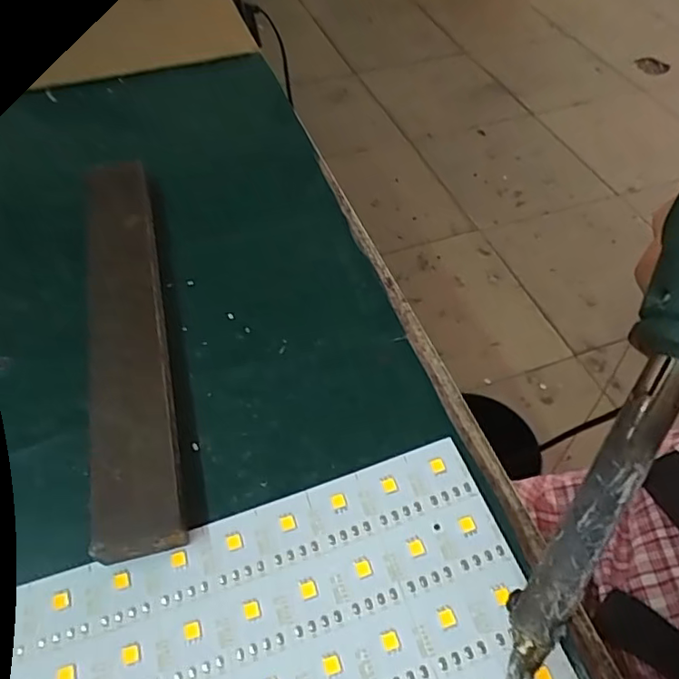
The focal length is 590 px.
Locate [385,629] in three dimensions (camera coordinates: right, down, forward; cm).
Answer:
(1.5, 9.2, 18.6)

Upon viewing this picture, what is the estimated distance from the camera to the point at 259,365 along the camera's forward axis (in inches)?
9.84

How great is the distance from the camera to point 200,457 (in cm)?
22.5

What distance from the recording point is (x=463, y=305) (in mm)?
1352

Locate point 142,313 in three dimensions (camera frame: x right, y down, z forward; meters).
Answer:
(-0.084, -0.011, 0.251)

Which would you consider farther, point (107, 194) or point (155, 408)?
point (107, 194)

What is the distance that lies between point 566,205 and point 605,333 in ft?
1.639

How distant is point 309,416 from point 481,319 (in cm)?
114.0

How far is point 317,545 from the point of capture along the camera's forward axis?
0.204m

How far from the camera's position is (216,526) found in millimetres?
208

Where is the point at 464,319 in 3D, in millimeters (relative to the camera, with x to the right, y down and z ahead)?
(280, -44, 1324)

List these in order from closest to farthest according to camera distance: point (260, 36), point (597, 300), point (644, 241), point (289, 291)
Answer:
point (289, 291), point (260, 36), point (597, 300), point (644, 241)

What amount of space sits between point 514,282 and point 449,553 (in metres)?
1.307

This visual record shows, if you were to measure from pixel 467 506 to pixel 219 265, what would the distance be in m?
0.162

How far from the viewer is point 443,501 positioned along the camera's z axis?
8.25 inches

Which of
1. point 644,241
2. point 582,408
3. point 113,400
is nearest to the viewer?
point 113,400

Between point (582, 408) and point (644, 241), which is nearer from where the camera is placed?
point (582, 408)

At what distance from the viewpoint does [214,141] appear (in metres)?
0.344

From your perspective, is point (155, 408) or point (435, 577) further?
point (155, 408)

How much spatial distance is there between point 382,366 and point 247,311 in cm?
6.7

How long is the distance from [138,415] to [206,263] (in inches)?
3.72

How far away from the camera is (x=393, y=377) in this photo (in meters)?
0.248

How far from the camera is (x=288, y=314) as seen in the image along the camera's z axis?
10.69 inches
